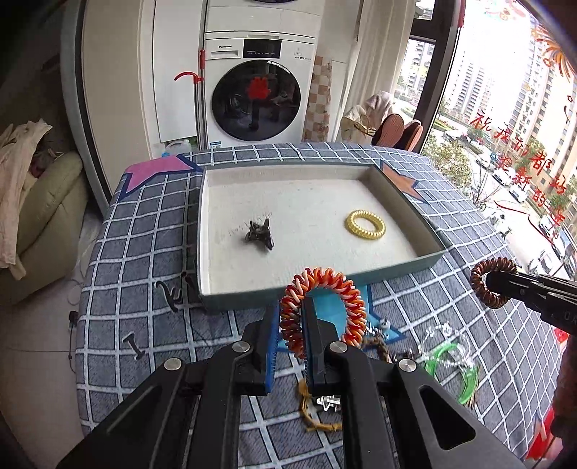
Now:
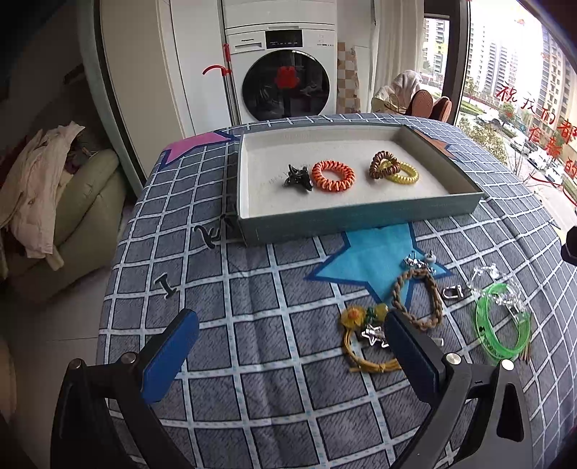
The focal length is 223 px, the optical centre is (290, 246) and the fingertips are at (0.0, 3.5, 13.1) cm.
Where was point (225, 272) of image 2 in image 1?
[190, 339]
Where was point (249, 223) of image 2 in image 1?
[209, 297]
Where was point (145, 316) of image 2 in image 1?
[119, 375]
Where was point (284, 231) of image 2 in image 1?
[245, 302]
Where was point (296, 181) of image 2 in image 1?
[257, 238]
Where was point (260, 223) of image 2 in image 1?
[220, 297]
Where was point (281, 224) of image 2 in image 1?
[241, 298]
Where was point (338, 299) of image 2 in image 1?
[296, 369]
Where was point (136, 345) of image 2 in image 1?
[115, 402]
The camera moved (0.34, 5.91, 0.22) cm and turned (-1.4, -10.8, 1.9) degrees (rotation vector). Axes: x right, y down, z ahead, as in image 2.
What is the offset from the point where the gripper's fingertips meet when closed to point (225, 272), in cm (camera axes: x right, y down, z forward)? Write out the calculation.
Same point in image 1: (190, 339)
Lens distortion: too large to triangulate
Depth ≈ 18.7 cm
Right of the camera ≈ -5.6 cm
Down from the camera ≈ 2.2 cm
From the fingertips = (right, down, depth) − fingertips = (-5.6, 2.2, 18.7) − (0.0, 3.5, 13.1) = (-5.6, -1.3, 5.6) cm
Would closing now pinch that exact spot? no
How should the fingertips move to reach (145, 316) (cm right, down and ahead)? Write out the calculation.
Same point in image 1: (119, 375)
Lens distortion: too large to triangulate
Depth ≈ 16.3 cm
Right of the camera ≈ -13.2 cm
Down from the camera ≈ 6.3 cm
From the fingertips = (right, down, depth) − fingertips = (-13.2, 6.3, 16.3) − (0.0, 3.5, 13.1) = (-13.2, 2.8, 3.2) cm
Would closing now pinch that exact spot? no
